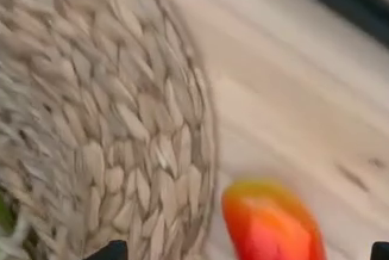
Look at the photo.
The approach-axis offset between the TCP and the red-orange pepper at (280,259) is 11.8 cm.
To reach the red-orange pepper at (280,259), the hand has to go right.
